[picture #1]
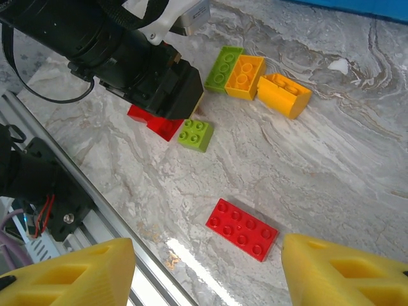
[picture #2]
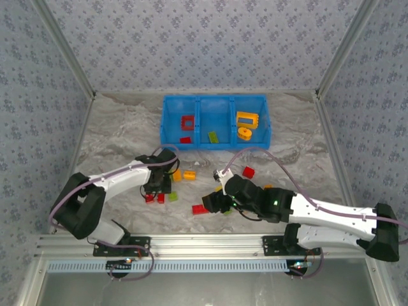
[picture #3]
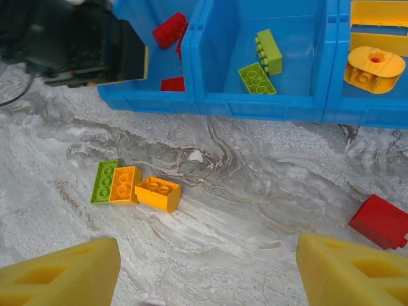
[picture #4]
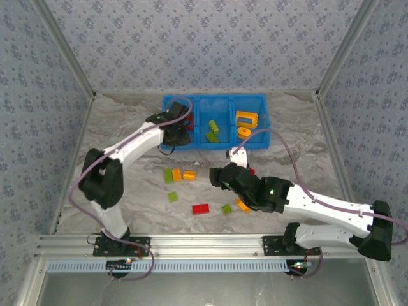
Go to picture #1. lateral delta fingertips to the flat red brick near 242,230 Right by 3.5 centimetres
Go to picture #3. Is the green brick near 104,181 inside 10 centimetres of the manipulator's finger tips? No
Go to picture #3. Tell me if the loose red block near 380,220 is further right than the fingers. Yes
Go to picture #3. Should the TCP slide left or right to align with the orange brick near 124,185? Left
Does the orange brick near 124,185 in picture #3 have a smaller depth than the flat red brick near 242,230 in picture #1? No
